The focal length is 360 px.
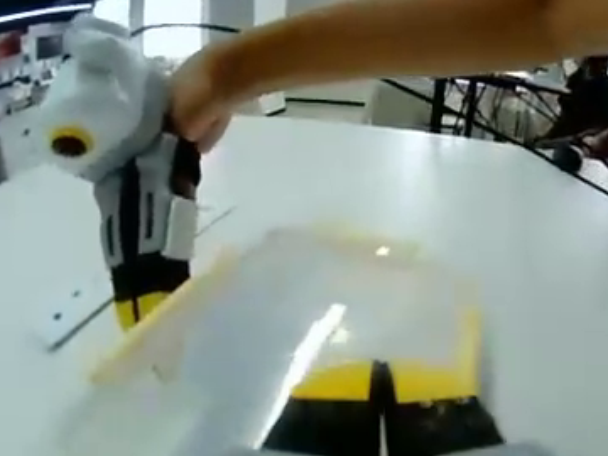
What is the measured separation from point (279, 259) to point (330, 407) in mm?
257

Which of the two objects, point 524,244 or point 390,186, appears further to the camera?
point 390,186

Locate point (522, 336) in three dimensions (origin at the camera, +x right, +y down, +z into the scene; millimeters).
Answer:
(160, 87, 223)

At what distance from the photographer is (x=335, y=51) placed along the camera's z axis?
0.213m

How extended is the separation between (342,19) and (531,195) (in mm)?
397

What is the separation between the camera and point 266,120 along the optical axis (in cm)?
86.8

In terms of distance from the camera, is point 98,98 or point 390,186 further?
point 390,186

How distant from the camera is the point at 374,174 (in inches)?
20.56

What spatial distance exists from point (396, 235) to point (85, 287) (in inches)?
12.98

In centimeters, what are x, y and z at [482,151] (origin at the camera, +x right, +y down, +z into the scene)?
(34.6, -14.9, 62.1)

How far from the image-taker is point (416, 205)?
16.84 inches

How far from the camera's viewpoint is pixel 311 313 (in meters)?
0.259

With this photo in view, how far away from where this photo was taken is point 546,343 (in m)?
0.211

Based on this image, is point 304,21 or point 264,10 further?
point 264,10

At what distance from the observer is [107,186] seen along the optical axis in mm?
204

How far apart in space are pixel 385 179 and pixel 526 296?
287 mm

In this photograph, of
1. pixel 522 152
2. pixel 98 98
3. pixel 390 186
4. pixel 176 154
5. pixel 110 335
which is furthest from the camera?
pixel 522 152

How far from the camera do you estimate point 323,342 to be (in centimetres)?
22.6

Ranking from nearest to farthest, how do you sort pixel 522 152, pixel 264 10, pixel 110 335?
pixel 110 335
pixel 522 152
pixel 264 10

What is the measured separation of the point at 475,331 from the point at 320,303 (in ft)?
0.400

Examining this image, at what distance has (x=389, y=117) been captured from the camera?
240.9 cm

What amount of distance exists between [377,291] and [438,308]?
0.053 meters

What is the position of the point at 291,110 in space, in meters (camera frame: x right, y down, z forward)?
(-0.209, -1.594, 4.705)
